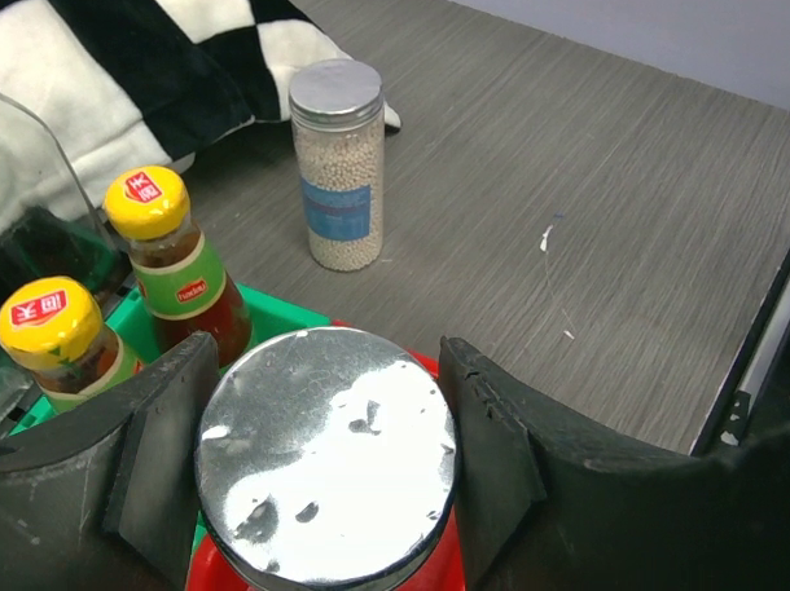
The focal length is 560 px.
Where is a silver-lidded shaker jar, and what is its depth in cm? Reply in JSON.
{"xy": [325, 455], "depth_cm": 11.7}
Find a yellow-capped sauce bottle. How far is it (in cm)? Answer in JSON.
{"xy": [55, 335], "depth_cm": 18.7}
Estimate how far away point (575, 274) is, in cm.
42.3
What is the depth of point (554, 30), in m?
0.63
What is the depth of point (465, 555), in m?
0.12
